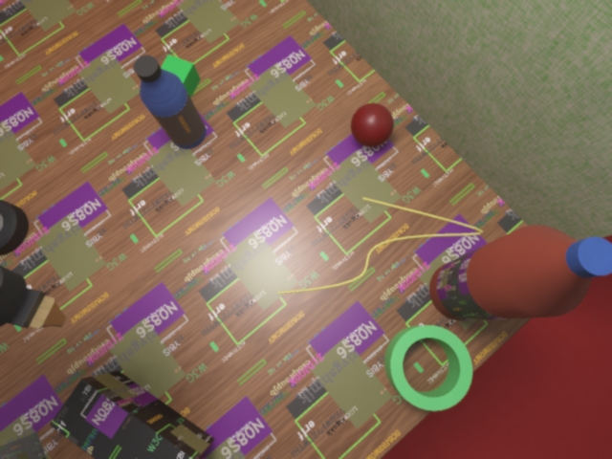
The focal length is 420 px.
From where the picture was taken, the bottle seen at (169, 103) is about 55.4 cm away.
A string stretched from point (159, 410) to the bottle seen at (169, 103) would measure 41.0 cm.
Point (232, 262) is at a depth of 63.5 cm.
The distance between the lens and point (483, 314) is 47.7 cm.
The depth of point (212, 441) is 57.0 cm.
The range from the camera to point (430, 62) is 79.5 cm.
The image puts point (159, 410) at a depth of 55.4 cm.
